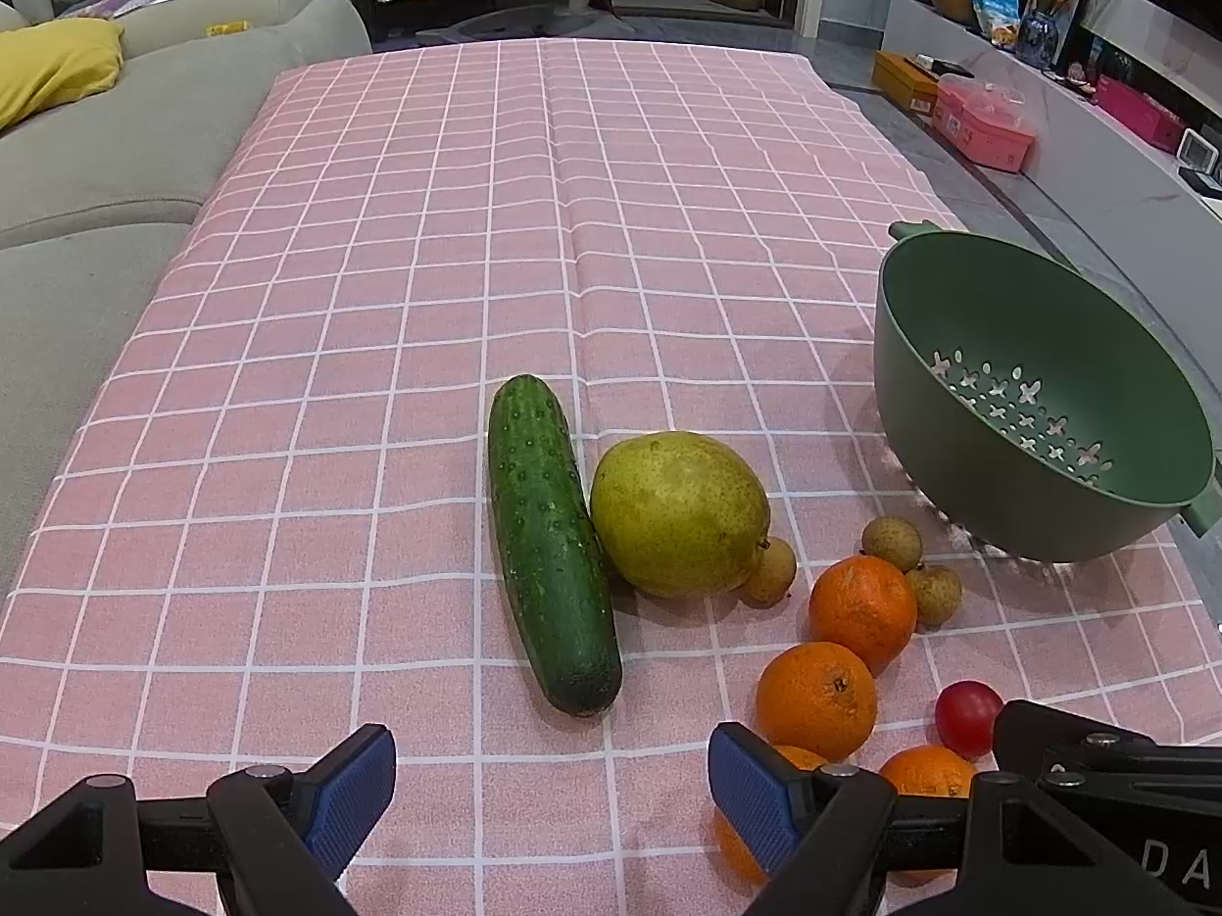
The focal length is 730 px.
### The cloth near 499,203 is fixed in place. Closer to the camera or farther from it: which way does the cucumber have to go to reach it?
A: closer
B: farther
B: farther

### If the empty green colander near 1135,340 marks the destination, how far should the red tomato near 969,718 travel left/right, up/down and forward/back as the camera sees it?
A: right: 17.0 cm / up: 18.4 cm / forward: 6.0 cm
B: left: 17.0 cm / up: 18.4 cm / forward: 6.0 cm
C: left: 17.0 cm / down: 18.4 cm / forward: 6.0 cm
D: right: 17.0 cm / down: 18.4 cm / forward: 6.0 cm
A: right: 17.0 cm / up: 18.4 cm / forward: 6.0 cm

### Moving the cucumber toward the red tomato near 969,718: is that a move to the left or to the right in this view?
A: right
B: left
A: right

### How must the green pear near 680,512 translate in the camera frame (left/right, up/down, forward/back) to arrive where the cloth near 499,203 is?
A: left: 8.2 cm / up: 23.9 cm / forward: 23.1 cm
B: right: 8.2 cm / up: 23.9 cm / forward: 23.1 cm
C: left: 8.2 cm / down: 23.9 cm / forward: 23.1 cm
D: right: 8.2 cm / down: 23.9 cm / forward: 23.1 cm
A: left: 8.2 cm / up: 23.9 cm / forward: 23.1 cm

